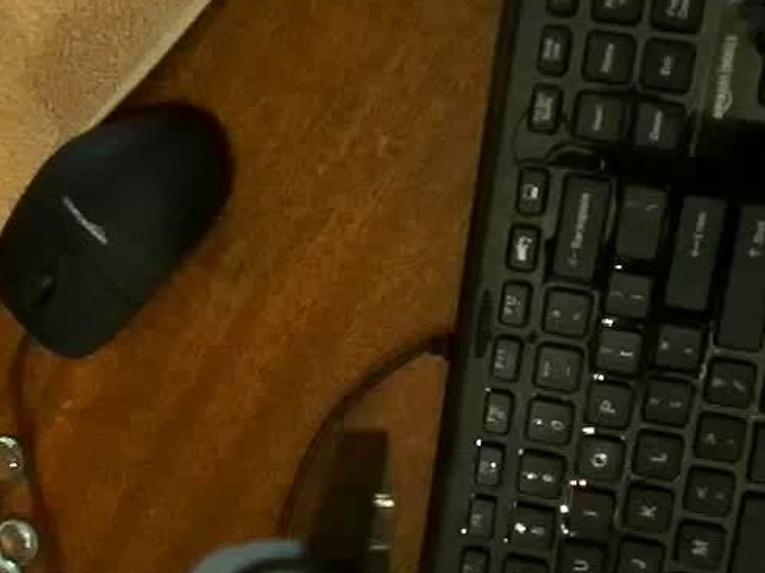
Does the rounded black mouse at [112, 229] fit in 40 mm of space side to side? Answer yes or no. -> No.
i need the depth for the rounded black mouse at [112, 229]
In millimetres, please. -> 412
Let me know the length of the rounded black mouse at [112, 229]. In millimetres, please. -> 107
